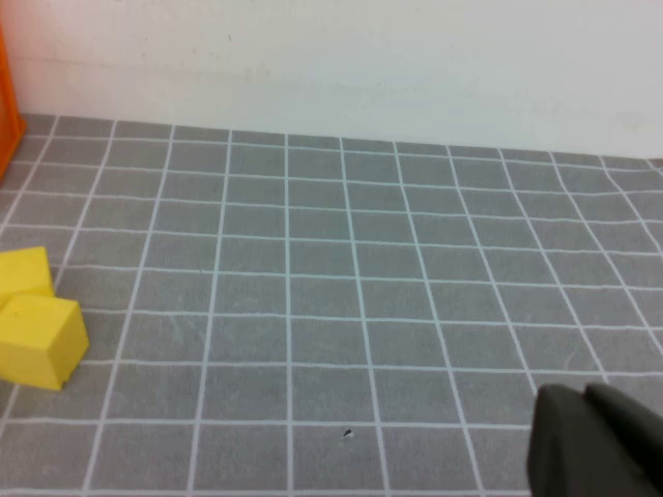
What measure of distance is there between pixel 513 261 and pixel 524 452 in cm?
16.8

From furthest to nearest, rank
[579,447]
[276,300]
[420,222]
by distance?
1. [420,222]
2. [276,300]
3. [579,447]

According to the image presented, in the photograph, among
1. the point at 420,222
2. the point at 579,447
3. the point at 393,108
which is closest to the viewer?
the point at 579,447

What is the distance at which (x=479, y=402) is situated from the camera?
14.75 inches

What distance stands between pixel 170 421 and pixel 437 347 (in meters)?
0.170

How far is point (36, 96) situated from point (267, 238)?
0.824 feet

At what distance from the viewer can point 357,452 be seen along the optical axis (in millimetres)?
338

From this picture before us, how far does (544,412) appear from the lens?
11.1 centimetres

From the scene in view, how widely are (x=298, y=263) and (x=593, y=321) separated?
0.687ft

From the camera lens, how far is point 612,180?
0.587 metres

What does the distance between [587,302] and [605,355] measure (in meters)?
0.049

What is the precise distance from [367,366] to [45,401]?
0.181 meters

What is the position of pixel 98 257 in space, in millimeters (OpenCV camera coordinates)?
(-156, -4, 427)

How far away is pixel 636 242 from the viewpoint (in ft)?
1.701

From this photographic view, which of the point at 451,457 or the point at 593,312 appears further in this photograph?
the point at 593,312

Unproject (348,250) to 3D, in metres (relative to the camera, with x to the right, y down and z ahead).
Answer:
(0.014, -0.009, 0.465)

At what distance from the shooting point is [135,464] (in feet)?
1.038

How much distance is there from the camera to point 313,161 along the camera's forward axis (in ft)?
1.808

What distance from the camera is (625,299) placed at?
46.3 centimetres

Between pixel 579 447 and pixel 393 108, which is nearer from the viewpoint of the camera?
pixel 579 447

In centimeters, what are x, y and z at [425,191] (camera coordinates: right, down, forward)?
(8.2, -6.1, 53.6)

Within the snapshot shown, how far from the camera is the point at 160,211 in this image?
0.473 metres

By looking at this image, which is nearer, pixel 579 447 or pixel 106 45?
pixel 579 447
